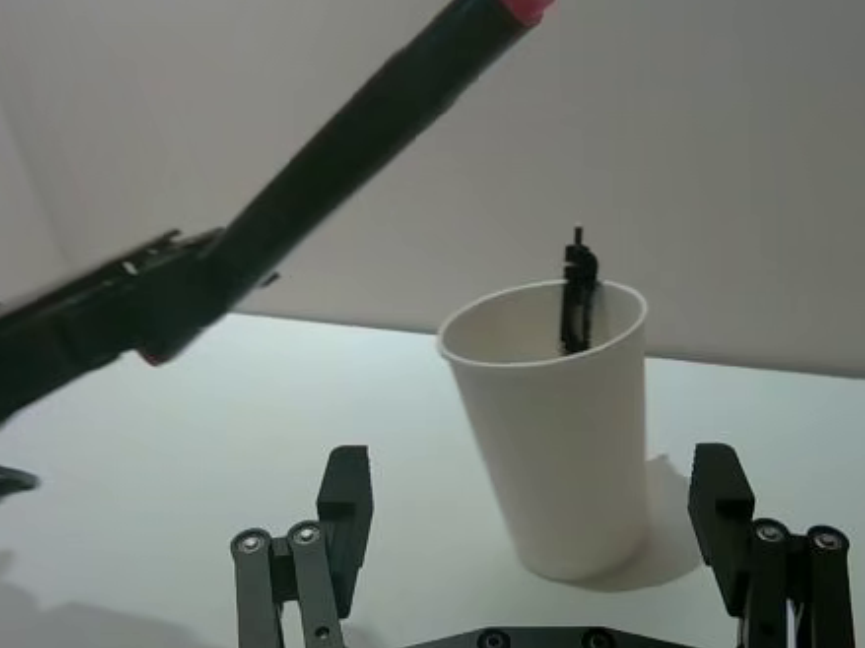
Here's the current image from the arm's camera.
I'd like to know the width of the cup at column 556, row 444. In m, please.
0.072 m.

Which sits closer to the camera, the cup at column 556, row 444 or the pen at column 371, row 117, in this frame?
The pen.

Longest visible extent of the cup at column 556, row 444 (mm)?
130 mm.

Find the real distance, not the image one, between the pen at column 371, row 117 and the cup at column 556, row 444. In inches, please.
7.0 in.

